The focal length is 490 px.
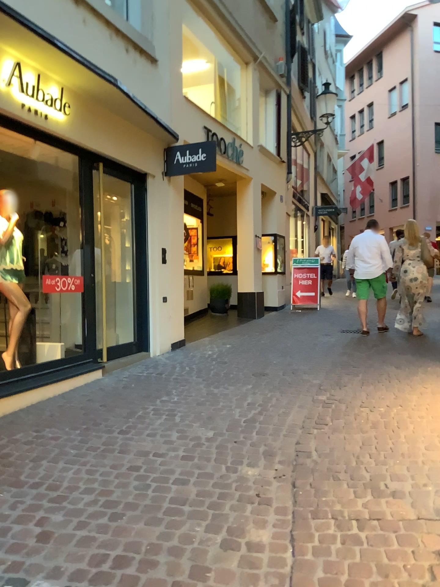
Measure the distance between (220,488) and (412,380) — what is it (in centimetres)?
258

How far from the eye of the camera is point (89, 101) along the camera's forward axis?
479cm

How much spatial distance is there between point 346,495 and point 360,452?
570mm

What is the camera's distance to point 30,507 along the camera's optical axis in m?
2.48

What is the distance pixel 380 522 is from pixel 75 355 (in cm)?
351

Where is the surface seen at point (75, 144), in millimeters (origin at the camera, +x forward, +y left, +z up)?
(4652, 1370, 1362)

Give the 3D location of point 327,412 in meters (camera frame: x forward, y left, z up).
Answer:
(3.85, -0.86, -0.99)

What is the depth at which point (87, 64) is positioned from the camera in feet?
13.6

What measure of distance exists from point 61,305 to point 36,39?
2392 millimetres

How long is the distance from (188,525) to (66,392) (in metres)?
2.46

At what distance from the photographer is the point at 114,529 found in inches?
90.0

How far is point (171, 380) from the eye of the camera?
16.1ft

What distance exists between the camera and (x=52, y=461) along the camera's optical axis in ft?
9.89

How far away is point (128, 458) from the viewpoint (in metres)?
3.05

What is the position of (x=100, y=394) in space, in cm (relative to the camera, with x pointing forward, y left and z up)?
(443, 107, -97)

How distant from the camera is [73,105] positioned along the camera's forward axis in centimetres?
455

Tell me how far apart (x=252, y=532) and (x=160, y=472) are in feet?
2.54

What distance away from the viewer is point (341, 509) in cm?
243
